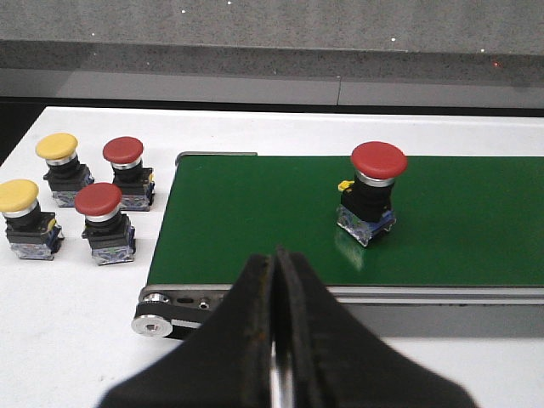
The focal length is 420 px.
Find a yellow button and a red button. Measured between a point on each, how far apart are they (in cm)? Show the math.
Yellow button: pixel (55, 146), depth ≈ 40.3 cm
Red button: pixel (380, 161), depth ≈ 29.5 cm
Difference in the image plane ≈ 28.5 cm
Depth difference = 40.3 − 29.5 = 10.8 cm
Distance = √(difference in the image plane² + depth difference²) = √(28.5² + 10.8²) = 30.5 cm
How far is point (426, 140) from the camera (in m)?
0.54
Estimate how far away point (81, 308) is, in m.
0.36
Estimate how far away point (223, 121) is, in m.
0.57
